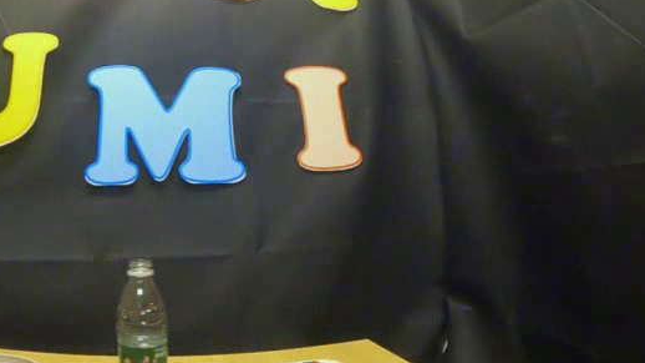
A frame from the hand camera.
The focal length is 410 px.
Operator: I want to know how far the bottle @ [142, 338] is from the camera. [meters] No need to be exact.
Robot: around 0.40m
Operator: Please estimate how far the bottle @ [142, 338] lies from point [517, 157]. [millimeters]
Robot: around 896mm
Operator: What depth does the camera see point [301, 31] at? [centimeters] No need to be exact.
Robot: around 102cm
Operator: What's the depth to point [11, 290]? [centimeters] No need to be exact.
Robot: around 59cm
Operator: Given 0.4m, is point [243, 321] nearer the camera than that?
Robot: no
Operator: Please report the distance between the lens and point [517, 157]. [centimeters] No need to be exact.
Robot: around 92cm
